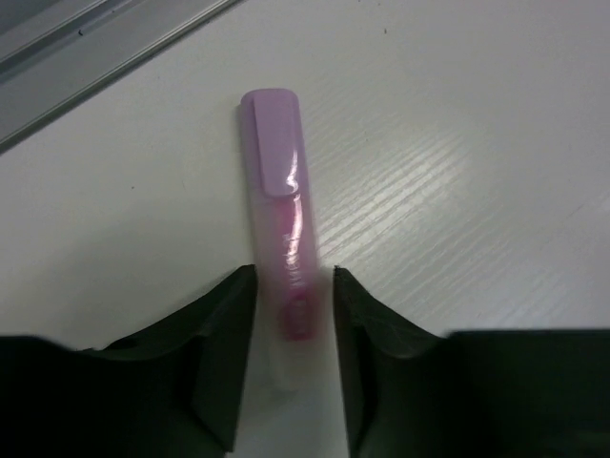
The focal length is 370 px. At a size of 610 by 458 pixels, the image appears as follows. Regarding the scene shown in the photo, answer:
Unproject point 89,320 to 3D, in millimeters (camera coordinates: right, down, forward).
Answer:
(-81, 34, 137)

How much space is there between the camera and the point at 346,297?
0.108 m

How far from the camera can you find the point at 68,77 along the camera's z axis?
14.6 centimetres

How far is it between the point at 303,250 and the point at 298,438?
74 mm

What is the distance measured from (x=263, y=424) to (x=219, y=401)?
0.063m

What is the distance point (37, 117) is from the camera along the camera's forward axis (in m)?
0.141

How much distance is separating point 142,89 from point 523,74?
16.7 cm

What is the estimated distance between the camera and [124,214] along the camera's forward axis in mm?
141

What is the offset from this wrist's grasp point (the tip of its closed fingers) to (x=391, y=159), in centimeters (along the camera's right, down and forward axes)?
(4.2, -4.8, 0.9)

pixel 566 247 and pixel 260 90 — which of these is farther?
pixel 566 247

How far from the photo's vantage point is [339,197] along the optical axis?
0.154 metres

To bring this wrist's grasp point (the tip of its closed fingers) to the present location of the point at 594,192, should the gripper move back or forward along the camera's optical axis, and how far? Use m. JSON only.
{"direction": "forward", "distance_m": 0.023}

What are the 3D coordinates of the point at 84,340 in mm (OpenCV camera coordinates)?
(-83, 41, 136)

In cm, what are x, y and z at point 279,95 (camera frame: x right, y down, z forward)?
(-1.1, -5.2, 14.6)

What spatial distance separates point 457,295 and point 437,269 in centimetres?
1.4

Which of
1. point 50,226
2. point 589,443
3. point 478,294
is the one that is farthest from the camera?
point 478,294

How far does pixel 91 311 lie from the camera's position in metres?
0.137

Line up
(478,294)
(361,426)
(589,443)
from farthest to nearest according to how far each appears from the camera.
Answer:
(478,294) → (361,426) → (589,443)

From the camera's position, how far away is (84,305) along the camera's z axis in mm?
137

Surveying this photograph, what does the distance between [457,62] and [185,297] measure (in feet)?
0.505

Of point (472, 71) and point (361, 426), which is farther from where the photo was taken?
point (472, 71)

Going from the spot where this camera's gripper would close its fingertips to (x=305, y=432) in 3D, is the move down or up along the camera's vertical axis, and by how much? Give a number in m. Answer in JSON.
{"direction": "down", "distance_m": 0.061}

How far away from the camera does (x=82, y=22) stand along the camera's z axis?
153mm

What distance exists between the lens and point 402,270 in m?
0.156

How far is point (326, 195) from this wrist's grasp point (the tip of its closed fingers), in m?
0.036

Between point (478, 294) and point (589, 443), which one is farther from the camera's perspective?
point (478, 294)

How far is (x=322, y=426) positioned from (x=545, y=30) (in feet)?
0.670
